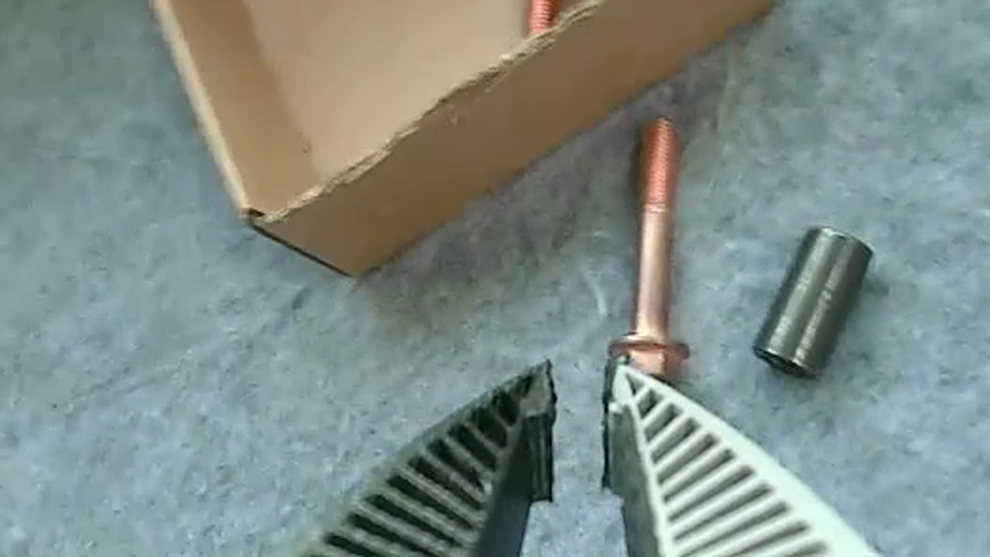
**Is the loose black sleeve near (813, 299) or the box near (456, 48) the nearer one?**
The loose black sleeve

